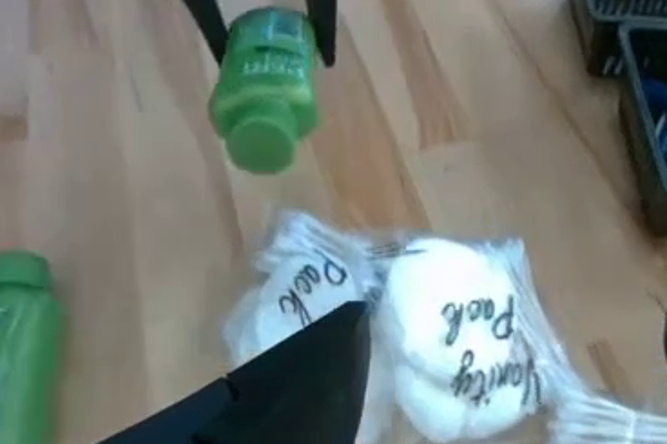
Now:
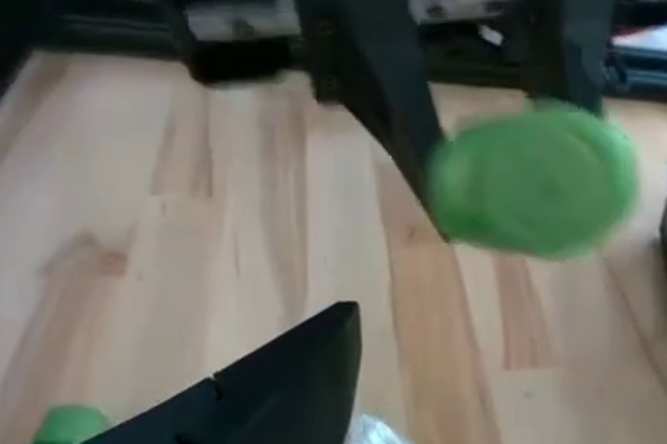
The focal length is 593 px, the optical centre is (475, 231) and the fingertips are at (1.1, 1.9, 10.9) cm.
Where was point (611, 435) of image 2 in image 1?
[529, 188]
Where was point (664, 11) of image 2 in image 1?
out of view
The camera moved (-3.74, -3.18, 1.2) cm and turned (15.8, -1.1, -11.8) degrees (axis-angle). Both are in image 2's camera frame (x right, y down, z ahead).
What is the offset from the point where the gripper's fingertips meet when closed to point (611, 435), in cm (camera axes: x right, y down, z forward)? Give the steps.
In image 1: (529, 188)
Lens distortion: small
With the camera's turn undone = (529, 188) rotated by (-15.8, 1.1, 11.8) degrees = (532, 366)
Parallax in x = 532 - 611 = -79 px
Pixels from centre = 532 - 475 = 57 px
Depth = (focal length * move right - pixels from centre * move ahead) / parallax = (593 * (-3.74) - 57 * 1.2) / (-79) = (-2217.82 - 68.4) / (-79) = -2286.22 / (-79) = 28.9 cm
Right of the camera = (x - centre x) * depth / focal length = (611 - 475) * 28.9 / 593 = 6.6 cm
Down from the camera = (y - centre y) * depth / focal length = (435 - 231) * 28.9 / 593 = 9.9 cm
From the fingertips = (right, down, depth) - fingertips = (6.6, 9.9, 28.9) - (1.1, 1.9, 10.9) = (5.5, 8.0, 18.0) cm
If I closed now, would that point be between the fingertips? no
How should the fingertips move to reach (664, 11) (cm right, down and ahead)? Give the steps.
In image 1: out of view, so can't triangulate
Depth: about 21.8 cm
Right of the camera = (x - centre x) * depth / focal length = (664 - 475) * 21.8 / 593 = 6.9 cm
Down from the camera = (y - centre y) * depth / focal length = (11 - 231) * 21.8 / 593 = -8.1 cm
From the fingertips = (right, down, depth) - fingertips = (6.9, -8.1, 21.8) - (1.1, 1.9, 10.9) = (5.8, -10.0, 10.9) cm
If I closed now, would that point be between the fingertips? no
